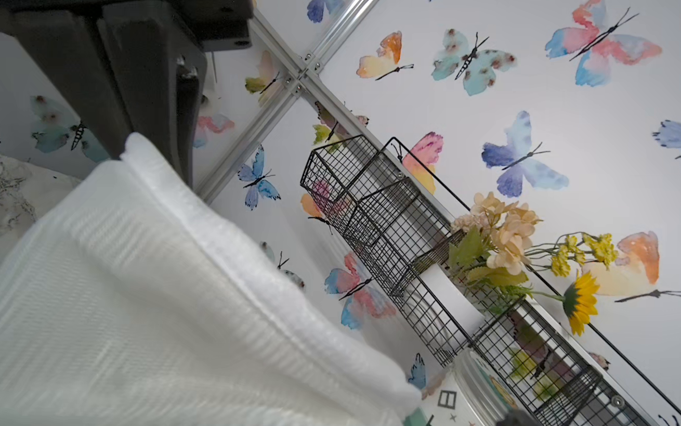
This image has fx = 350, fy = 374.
Prompt: Which sits closer to the camera, point (564,108) or point (463,312), in this frame?
Response: point (463,312)

Prompt: distance from camera to point (385,81) in centimetres? Round it. Number only.
Response: 72

Prompt: how far between point (33,197) and point (385,81)
Give it in centimetres. Round it. Number only.
Response: 61

